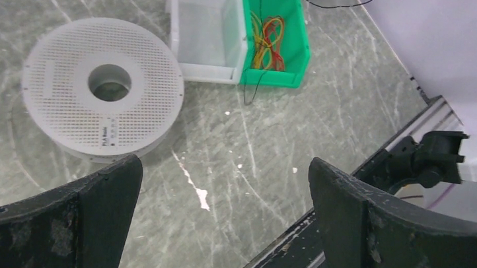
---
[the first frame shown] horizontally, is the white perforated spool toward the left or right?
left
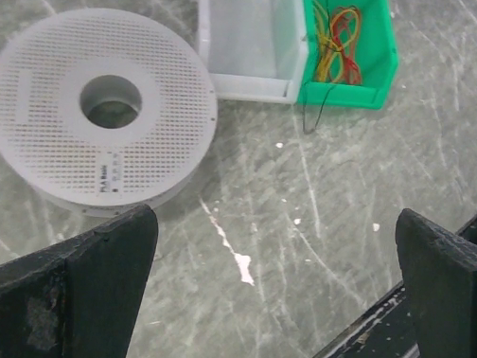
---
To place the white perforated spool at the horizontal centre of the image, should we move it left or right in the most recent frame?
right
